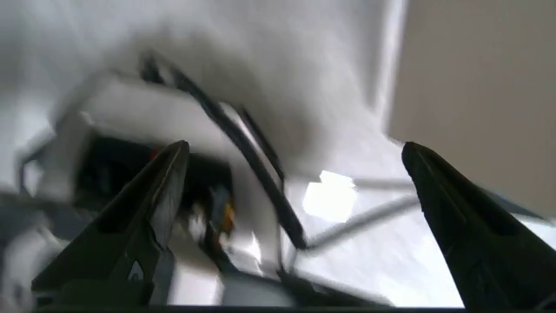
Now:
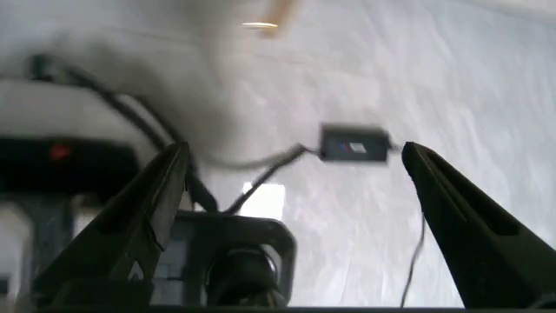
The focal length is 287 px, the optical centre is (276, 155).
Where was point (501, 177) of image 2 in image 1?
out of view
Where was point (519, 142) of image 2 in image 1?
out of view
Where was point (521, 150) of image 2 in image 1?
out of view
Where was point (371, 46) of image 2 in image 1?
out of view
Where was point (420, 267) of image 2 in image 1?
out of view
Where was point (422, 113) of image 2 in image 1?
out of view
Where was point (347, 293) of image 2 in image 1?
out of view
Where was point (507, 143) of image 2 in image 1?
out of view
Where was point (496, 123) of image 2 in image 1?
out of view
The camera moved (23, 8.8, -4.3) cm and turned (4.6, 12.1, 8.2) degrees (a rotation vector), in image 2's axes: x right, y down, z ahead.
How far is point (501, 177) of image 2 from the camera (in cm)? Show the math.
Same point in image 1: out of view, so can't triangulate
Estimated depth ≈ 104.4 cm
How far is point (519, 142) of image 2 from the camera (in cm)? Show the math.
Same point in image 1: out of view, so can't triangulate
Estimated depth ≈ 103.5 cm
